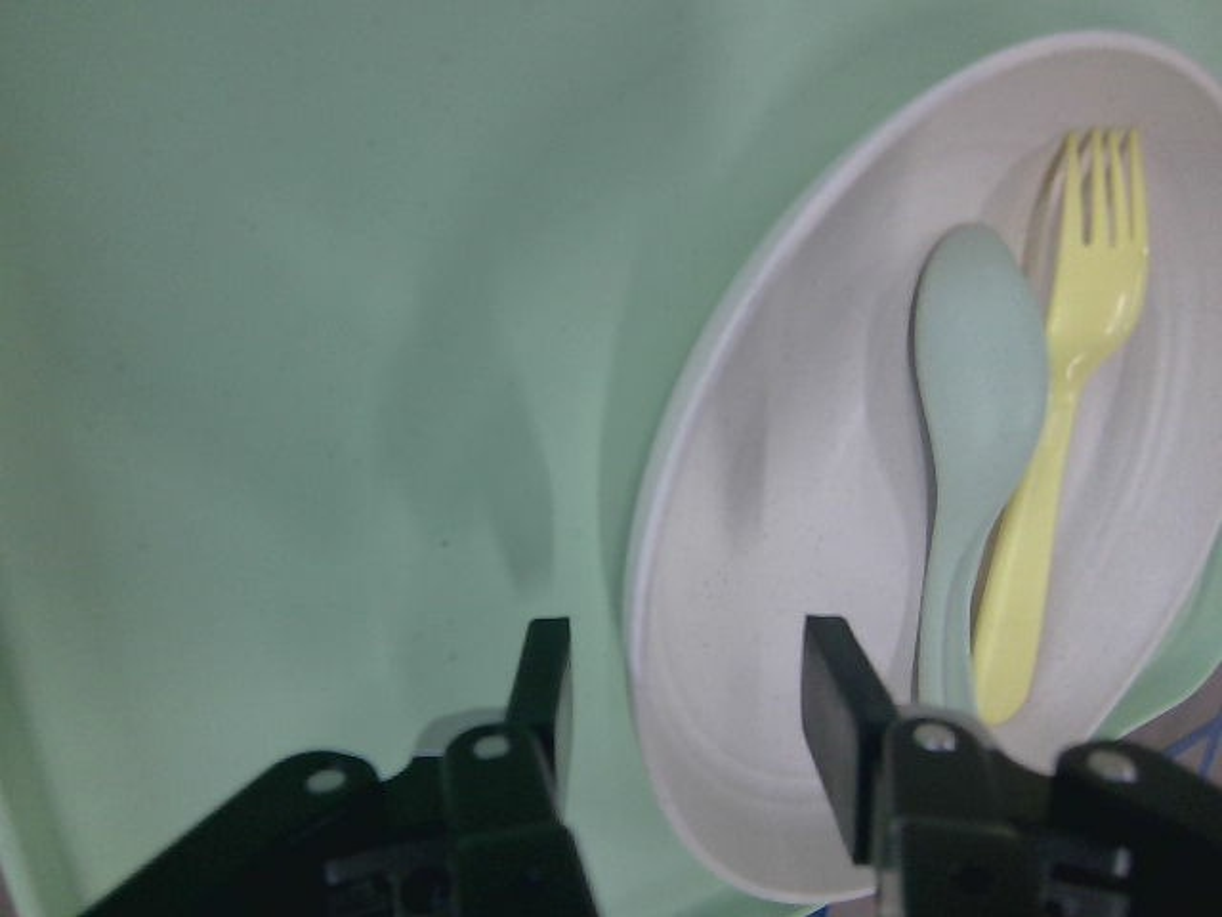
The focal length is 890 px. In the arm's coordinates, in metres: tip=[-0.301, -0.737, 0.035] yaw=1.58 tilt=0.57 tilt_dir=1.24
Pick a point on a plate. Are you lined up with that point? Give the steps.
Plate: at (783, 511)
Going straight down, the gripper lands at: (630, 616)
Offset right in the image ~ 0.045 m
Offset up in the image ~ 0.009 m
Image right, in the arm's axes = (cos(yaw), sin(yaw)) = (cos(1.58), sin(1.58)) = (-0.009, 1.000)
Image up, in the arm's axes = (-sin(yaw), cos(yaw)) = (-1.000, -0.009)
Move = offset right * image right + offset up * image up = 0.045 * (-0.009, 1.000) + 0.009 * (-1.000, -0.009) = (-0.009, 0.045) m
New position = tip + move = (-0.301, -0.737) + (-0.009, 0.045) = (-0.310, -0.692) m
Length of the move = sqrt((-0.009)**2 + 0.045**2) = 0.046 m
Lined up (within 0.02 m)? 0.046 >= 0.02, so no
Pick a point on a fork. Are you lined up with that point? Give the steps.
Fork: at (1096, 304)
Going straight down, the gripper lands at: (630, 616)
Offset right in the image ~ 0.114 m
Offset up in the image ~ 0.050 m
Image right, in the arm's axes = (cos(yaw), sin(yaw)) = (cos(1.58), sin(1.58)) = (-0.009, 1.000)
Image up, in the arm's axes = (-sin(yaw), cos(yaw)) = (-1.000, -0.009)
Move = offset right * image right + offset up * image up = 0.114 * (-0.009, 1.000) + 0.050 * (-1.000, -0.009) = (-0.051, 0.114) m
New position = tip + move = (-0.301, -0.737) + (-0.051, 0.114) = (-0.352, -0.623) m
Length of the move = sqrt((-0.051)**2 + 0.114**2) = 0.125 m
Lined up (within 0.02 m)? 0.125 >= 0.02, so no
